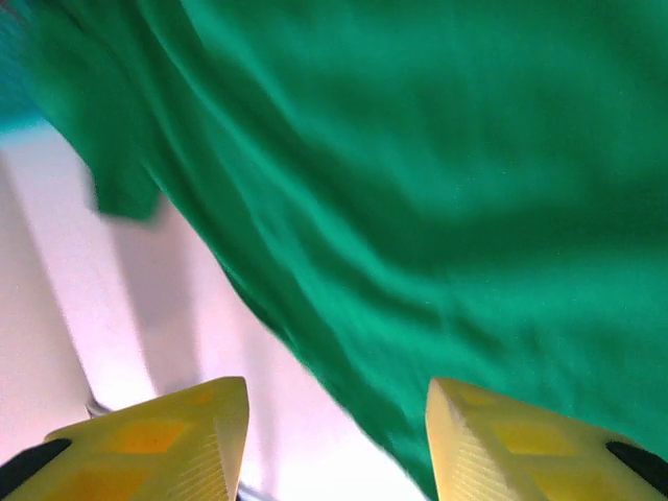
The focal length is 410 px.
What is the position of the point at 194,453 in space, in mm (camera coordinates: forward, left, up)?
(62, 21, -31)

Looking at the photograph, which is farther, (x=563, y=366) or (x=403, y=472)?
(x=403, y=472)

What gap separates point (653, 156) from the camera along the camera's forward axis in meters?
0.128

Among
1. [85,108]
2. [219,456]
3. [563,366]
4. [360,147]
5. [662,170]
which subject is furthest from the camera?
[85,108]

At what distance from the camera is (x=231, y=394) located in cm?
8.1

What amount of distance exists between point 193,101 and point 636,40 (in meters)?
0.228

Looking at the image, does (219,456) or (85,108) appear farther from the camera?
(85,108)

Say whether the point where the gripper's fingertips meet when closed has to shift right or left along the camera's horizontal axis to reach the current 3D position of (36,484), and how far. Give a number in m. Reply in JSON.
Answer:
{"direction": "left", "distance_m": 0.040}

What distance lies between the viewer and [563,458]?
61 mm

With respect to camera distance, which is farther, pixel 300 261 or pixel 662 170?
pixel 300 261

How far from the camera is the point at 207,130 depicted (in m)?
0.260

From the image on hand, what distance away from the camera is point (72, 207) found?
0.453m

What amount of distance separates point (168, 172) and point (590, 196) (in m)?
0.253

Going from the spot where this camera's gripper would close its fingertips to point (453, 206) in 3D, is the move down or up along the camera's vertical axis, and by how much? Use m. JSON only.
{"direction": "up", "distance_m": 0.053}

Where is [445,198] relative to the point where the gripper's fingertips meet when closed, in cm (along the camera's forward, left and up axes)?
(8.2, -4.7, 5.6)

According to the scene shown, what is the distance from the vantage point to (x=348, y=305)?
229mm

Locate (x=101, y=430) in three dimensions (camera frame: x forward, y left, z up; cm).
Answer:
(6.7, 3.8, -3.0)

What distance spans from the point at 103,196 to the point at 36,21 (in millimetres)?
139

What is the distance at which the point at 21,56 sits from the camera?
327mm

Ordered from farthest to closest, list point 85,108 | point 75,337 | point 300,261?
point 75,337 → point 85,108 → point 300,261

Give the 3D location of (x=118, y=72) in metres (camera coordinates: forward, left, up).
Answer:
(0.287, 0.151, 0.126)

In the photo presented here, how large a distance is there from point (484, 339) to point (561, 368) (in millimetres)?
31

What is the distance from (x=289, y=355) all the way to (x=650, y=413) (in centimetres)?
19.5

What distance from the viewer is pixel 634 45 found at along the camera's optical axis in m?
0.123

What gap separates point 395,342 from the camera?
8.52 inches

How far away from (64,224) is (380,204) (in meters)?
0.452

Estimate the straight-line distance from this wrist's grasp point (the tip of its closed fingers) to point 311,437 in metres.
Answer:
0.222
